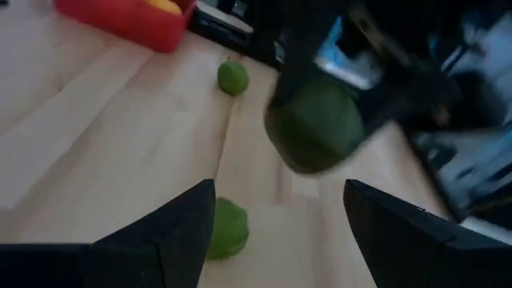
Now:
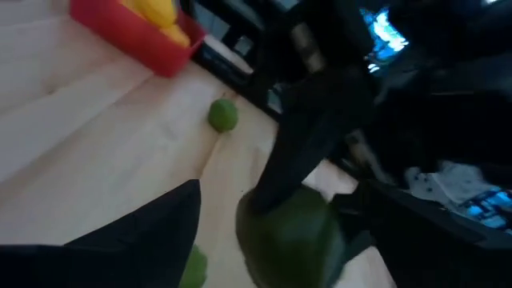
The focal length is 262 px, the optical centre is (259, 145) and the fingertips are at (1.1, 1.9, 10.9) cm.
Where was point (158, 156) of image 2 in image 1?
[177, 130]
